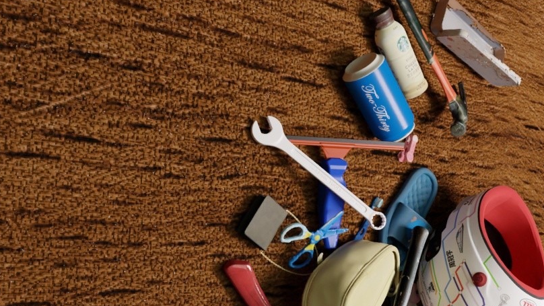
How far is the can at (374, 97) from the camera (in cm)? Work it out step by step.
Edge pixels: (358, 57), (402, 139)
Actual span parallel to the image plane: about 16.3 cm
Span in the image = sqrt((402 - 358)^2 + (139 - 57)^2) = 93 px
Focal length: about 620 px
Distance = focal length * actual span / span in the image = 620 * 16.3 / 93 = 108.7 cm
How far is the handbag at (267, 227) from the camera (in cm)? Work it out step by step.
Edge pixels: (245, 213), (308, 273)
Actual span parallel to the image plane: about 14.2 cm
Span in the image = sqrt((308 - 245)^2 + (273 - 213)^2) = 87 px
Distance = focal length * actual span / span in the image = 620 * 14.2 / 87 = 101.2 cm
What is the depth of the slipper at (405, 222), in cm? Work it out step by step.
Edge pixels: (429, 169), (381, 242)
Actual span parallel to the image plane: about 16.6 cm
Span in the image = sqrt((429 - 381)^2 + (242 - 169)^2) = 87 px
Distance = focal length * actual span / span in the image = 620 * 16.6 / 87 = 118.3 cm
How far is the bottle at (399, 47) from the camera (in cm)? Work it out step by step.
Edge pixels: (377, 10), (419, 95)
Actual span parallel to the image plane: about 17.1 cm
Span in the image = sqrt((419 - 377)^2 + (95 - 10)^2) = 95 px
Distance = focal length * actual span / span in the image = 620 * 17.1 / 95 = 111.6 cm
